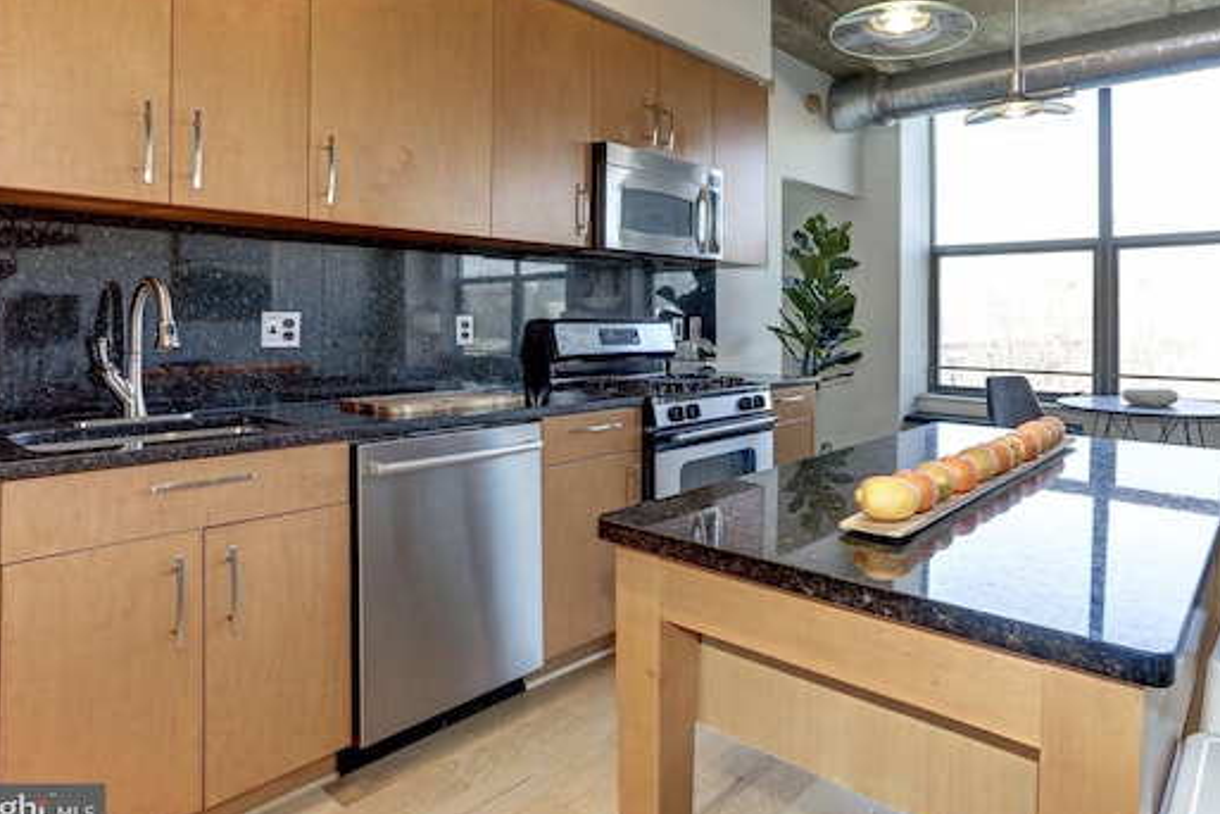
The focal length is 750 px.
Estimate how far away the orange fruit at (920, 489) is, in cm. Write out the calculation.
Edge pixels: (907, 469), (927, 511)
Real size ≈ 7.2 cm
Size in the image = √((927 - 907)² + (511 - 469)²) = 47 px
Depth = focal length · real size / size in the image = 750 · 7.2 / 47 = 114.9 cm
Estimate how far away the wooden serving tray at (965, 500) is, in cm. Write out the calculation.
Edge pixels: (842, 532), (1072, 448)
Real size ≈ 37.1 cm
Size in the image = √((1072 - 842)² + (532 - 448)²) = 245 px
Depth = focal length · real size / size in the image = 750 · 37.1 / 245 = 113.6 cm
